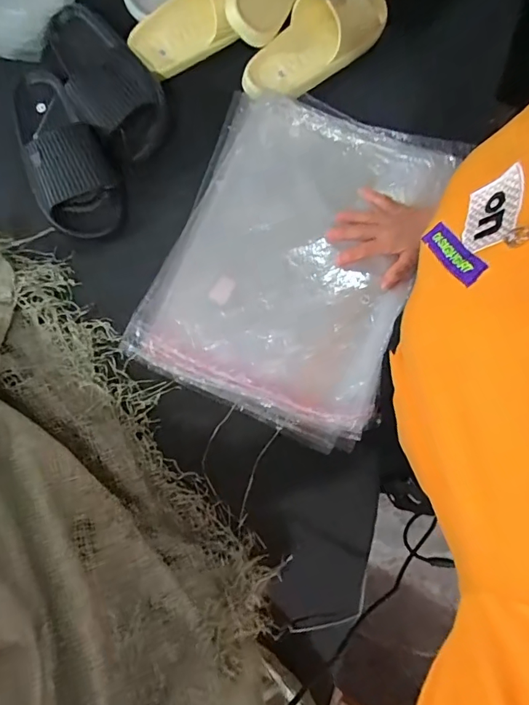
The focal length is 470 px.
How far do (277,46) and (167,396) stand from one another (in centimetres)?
51.5

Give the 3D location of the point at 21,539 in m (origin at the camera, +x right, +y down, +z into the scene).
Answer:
(-0.242, 0.186, 0.471)

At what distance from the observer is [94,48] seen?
66.5cm

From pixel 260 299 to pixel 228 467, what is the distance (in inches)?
8.54

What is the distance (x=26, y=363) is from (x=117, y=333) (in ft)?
0.40

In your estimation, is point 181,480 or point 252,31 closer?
point 181,480

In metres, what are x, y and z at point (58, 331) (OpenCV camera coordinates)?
(-0.275, -0.028, 0.630)

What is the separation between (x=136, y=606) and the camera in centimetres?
48.9

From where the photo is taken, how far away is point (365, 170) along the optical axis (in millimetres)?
648

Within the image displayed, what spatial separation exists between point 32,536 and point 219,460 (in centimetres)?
21.9

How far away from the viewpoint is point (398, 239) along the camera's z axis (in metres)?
0.61

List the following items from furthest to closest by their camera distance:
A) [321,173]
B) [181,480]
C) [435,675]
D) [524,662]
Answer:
[321,173] > [181,480] > [435,675] > [524,662]

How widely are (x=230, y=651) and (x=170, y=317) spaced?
14.28 inches

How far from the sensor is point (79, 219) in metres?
0.65

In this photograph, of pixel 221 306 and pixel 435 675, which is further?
pixel 221 306

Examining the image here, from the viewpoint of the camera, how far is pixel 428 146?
655 millimetres

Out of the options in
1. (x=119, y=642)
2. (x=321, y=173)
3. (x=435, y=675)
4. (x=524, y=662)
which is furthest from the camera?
(x=321, y=173)

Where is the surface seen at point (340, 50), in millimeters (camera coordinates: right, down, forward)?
(106, -422, 661)

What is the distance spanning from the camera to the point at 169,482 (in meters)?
0.58

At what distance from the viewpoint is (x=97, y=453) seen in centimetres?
58.4

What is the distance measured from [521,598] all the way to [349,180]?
22.59 inches

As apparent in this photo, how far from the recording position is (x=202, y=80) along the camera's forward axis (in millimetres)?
689

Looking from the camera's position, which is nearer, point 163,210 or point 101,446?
point 101,446
